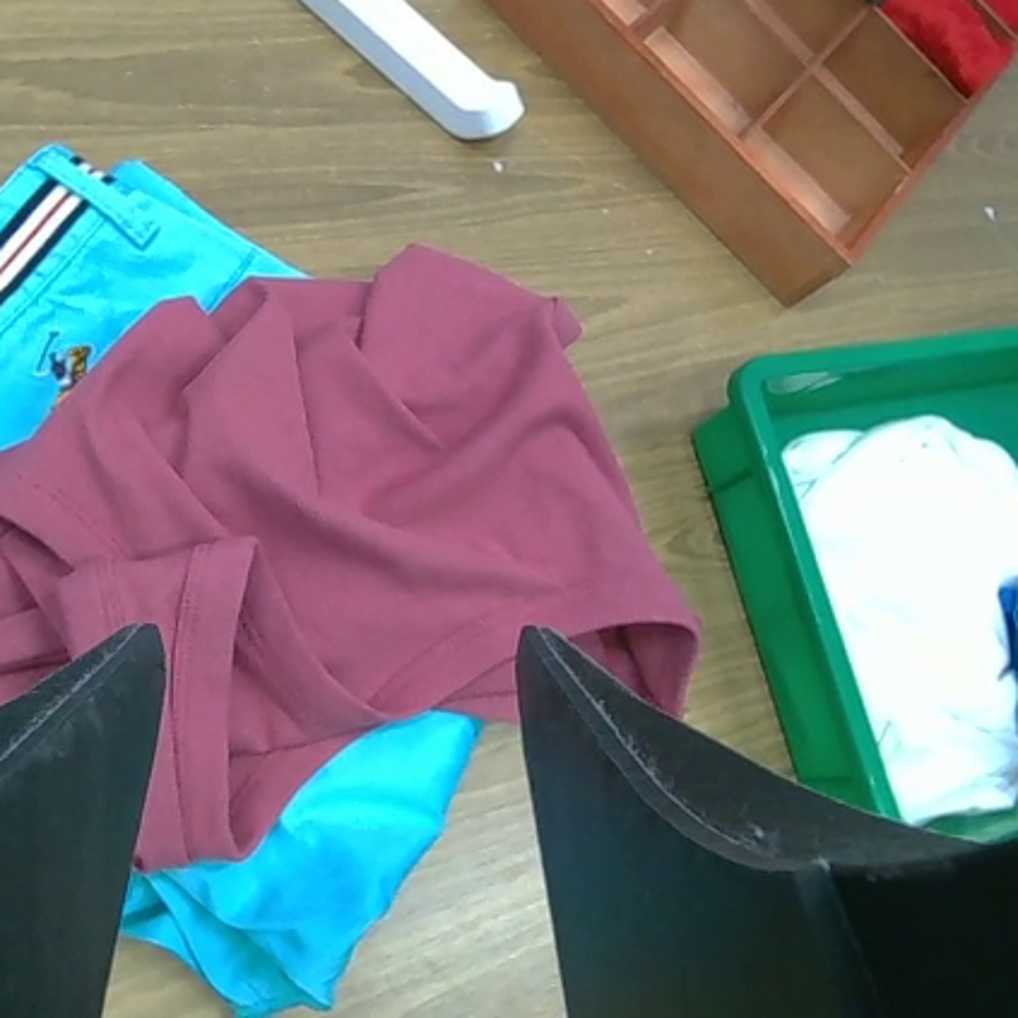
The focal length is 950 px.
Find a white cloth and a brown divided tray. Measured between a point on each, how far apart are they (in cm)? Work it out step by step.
White cloth: pixel (920, 516), depth ~ 50.4 cm
Brown divided tray: pixel (776, 102), depth ~ 52.0 cm
Gap in the image plane ~ 24.1 cm
Depth gap = 52.0 - 50.4 = 1.6 cm
Straight-line distance = sqrt(gap in the image plane**2 + depth gap**2) = sqrt(24.1**2 + 1.6**2) = 24.2 cm
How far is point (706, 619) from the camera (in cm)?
46.8
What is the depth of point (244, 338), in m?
0.355
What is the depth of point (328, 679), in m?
0.343
